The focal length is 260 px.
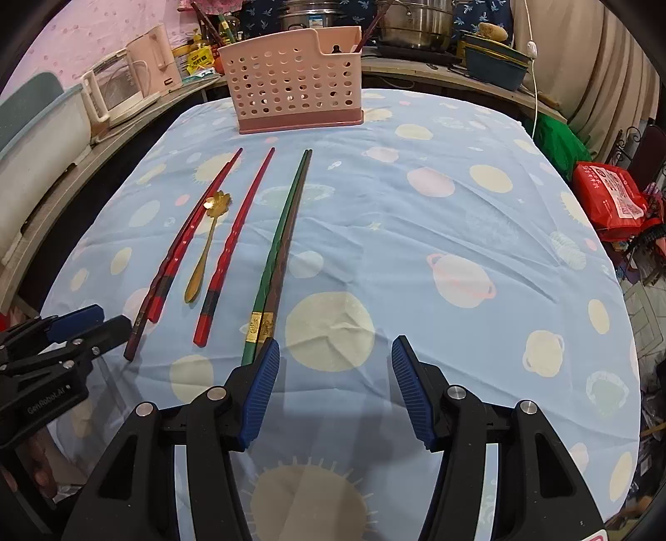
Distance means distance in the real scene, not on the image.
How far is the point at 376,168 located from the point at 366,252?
11.1 cm

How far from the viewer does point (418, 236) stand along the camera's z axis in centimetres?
18.5

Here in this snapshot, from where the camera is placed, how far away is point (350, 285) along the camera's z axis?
0.542 feet

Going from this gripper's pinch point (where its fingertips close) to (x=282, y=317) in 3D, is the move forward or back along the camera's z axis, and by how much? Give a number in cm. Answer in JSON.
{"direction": "forward", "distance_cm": 2.7}

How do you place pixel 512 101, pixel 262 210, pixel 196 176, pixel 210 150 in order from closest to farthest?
pixel 262 210 < pixel 196 176 < pixel 210 150 < pixel 512 101

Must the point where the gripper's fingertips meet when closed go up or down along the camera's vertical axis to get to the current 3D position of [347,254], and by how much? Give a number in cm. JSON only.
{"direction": "up", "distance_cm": 5.4}

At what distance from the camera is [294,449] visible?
0.369 feet

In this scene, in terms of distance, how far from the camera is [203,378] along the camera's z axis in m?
0.136

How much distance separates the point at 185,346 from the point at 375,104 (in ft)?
1.427

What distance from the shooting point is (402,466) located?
0.341 ft

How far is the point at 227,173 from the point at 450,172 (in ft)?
0.805

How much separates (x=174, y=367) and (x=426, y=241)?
0.651ft

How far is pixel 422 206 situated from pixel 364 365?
14.1 centimetres

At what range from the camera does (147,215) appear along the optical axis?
0.773 feet

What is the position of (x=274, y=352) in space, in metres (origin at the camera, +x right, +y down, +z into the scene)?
(-0.028, 0.034, 0.114)

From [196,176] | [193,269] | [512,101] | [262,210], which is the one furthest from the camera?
[512,101]

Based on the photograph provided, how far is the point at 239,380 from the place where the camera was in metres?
0.085

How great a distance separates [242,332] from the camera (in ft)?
0.500

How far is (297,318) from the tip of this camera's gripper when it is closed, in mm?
38

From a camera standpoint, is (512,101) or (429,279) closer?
(429,279)

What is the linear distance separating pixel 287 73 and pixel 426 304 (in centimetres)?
31.4

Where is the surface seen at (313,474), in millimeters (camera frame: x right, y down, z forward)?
(-11, 100, 104)

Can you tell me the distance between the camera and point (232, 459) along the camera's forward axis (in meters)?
0.109

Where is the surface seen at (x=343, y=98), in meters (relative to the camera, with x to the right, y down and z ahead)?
(0.011, -0.239, 0.277)

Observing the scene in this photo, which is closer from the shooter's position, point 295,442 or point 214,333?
point 295,442

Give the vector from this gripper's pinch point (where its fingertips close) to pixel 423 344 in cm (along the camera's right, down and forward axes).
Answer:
(5.0, 0.1, 1.1)

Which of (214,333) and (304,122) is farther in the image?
(304,122)
